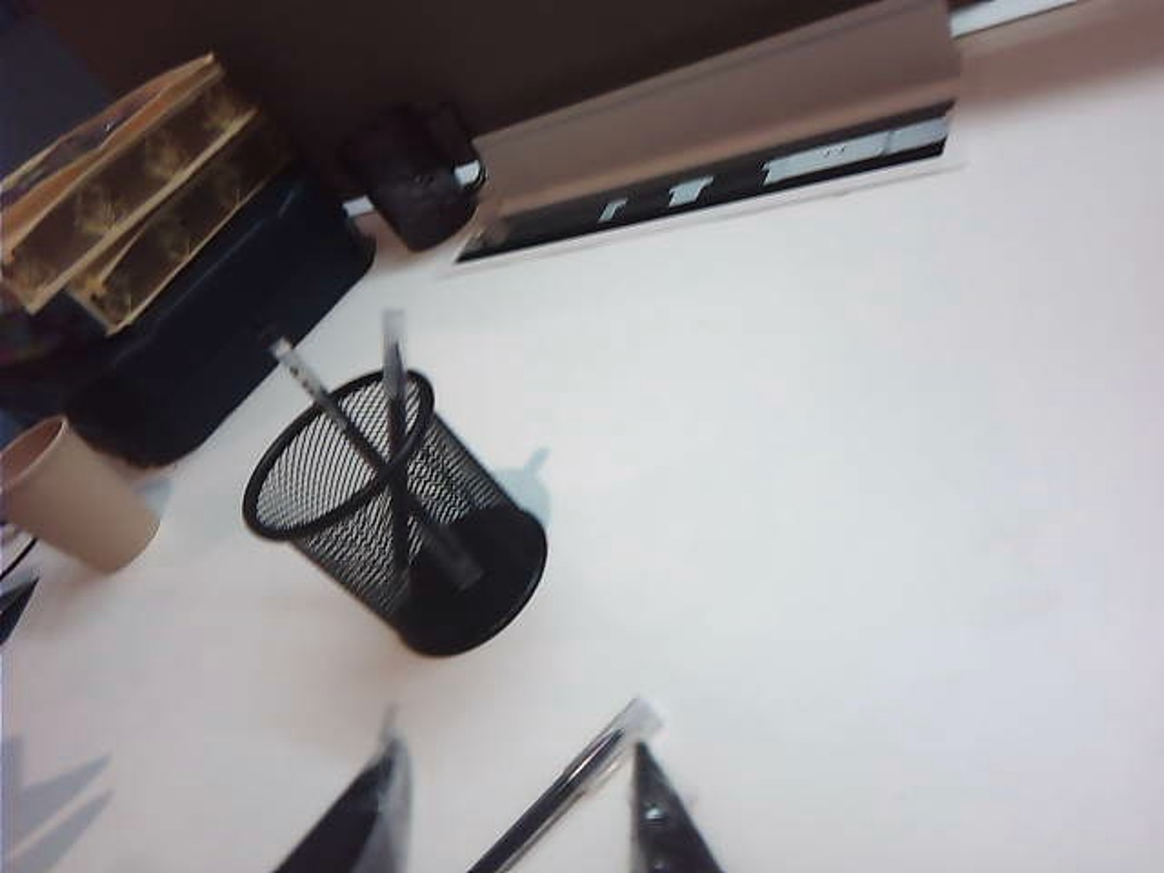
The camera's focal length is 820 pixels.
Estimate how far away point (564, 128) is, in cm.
63.3
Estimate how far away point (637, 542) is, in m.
0.35
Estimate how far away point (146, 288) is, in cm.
66.1
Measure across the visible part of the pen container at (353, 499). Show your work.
Actual span: about 12.9 cm
Edge pixels: (293, 421), (530, 596)
Span in the image = sqrt((530 - 293)^2 + (596 - 421)^2) = 295 px
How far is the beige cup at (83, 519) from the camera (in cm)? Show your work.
Actual span: about 11.1 cm
Edge pixels: (11, 442), (125, 563)
Span in the image = sqrt((125 - 11)^2 + (563 - 442)^2) = 166 px
Depth = focal length * actual span / span in the image = 820 * 11.1 / 166 = 54.8 cm
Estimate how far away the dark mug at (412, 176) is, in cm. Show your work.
Actual span: about 9.9 cm
Edge pixels: (373, 205), (468, 137)
Span in the image = sqrt((468 - 373)^2 + (205 - 137)^2) = 117 px
Depth = focal length * actual span / span in the image = 820 * 9.9 / 117 = 69.4 cm
